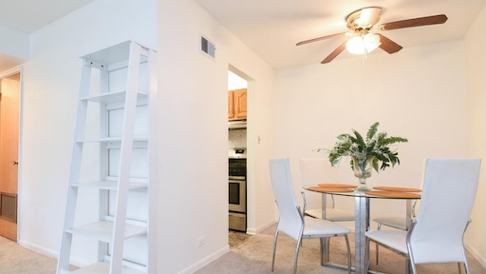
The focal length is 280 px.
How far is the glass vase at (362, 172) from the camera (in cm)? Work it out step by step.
Opposite edges: (356, 157), (364, 191)
True span ≈ 32.1 cm
Span in the image = √((364 - 356)² + (191 - 157)²) = 35 px
Distance = focal length · true span / span in the image = 280 · 32.1 / 35 = 256.8 cm
